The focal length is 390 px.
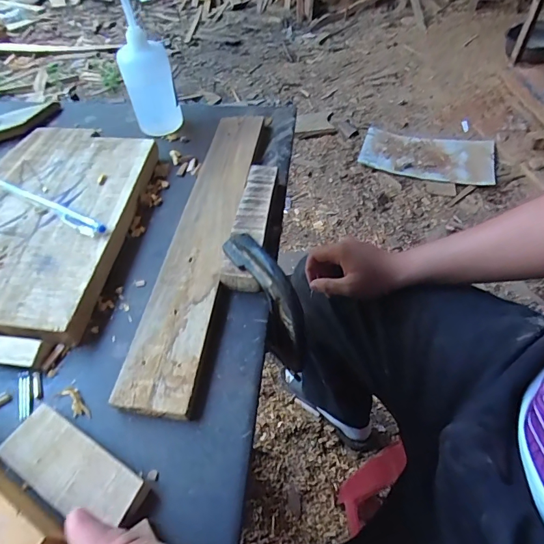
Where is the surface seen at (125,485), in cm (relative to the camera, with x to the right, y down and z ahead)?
(-7.6, 11.0, 20.4)

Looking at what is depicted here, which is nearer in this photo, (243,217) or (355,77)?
(243,217)

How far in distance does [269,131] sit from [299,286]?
0.946 ft

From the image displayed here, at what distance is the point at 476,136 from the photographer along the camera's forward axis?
175.9cm

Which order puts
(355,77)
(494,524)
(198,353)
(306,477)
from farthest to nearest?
1. (355,77)
2. (306,477)
3. (494,524)
4. (198,353)

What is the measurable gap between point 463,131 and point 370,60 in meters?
0.901

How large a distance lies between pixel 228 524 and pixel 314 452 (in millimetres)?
750

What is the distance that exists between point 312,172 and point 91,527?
1.589 m

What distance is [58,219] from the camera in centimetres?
31.4

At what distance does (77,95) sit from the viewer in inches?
89.00

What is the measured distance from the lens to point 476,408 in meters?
0.358

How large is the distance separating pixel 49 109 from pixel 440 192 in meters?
1.433

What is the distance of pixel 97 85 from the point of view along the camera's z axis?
2263mm

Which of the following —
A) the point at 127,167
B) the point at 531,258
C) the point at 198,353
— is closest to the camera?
the point at 198,353

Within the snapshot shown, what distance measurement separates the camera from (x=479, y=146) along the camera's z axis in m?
1.690

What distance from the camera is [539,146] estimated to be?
160.0 cm

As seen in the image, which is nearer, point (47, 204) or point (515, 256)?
point (47, 204)

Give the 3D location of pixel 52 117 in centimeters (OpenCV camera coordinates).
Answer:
(-25.4, -17.8, 45.4)

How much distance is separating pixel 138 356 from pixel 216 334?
0.052m

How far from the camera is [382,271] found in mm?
505

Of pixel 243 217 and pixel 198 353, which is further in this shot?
pixel 243 217

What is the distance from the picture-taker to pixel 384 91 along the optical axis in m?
2.116

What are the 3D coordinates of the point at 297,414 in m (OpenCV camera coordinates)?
(0.060, 0.336, 0.925)
